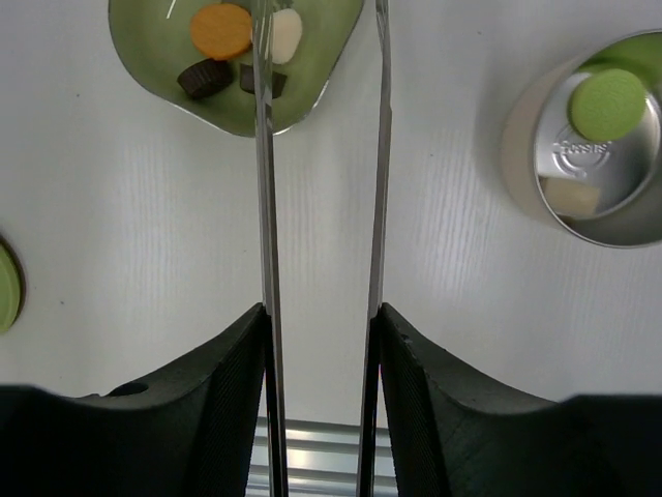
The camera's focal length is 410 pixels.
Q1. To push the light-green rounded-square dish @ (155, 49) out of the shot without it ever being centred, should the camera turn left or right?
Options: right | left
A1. right

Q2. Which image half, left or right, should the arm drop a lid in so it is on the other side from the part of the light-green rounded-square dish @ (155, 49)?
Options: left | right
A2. right

